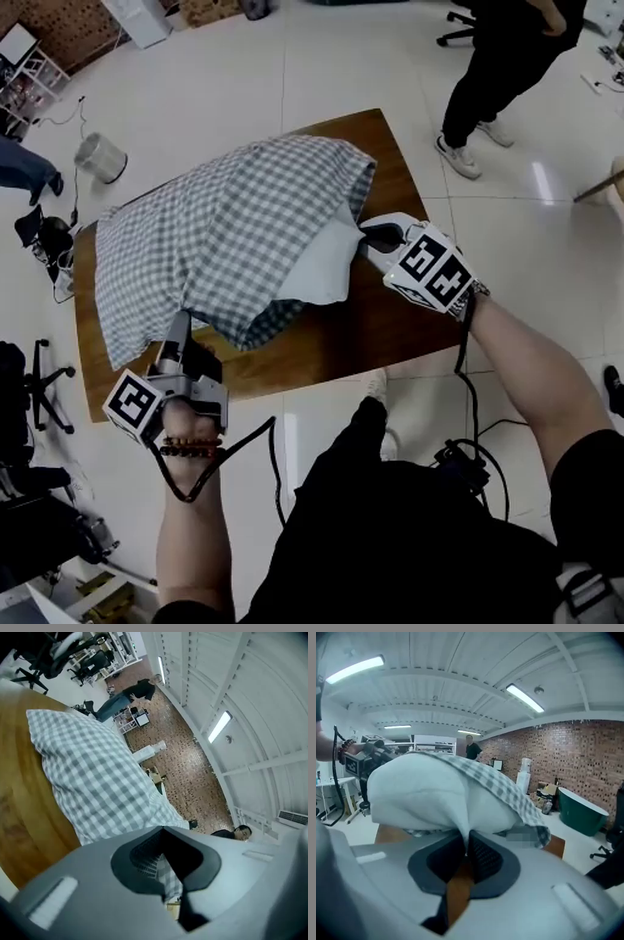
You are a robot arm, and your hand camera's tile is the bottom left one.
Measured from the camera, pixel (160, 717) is 3.30 meters away.
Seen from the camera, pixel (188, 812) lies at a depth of 3.28 meters.
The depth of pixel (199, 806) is 3.18 meters.
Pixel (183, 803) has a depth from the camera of 3.29 meters.
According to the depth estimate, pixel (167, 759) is 3.32 meters from the camera.
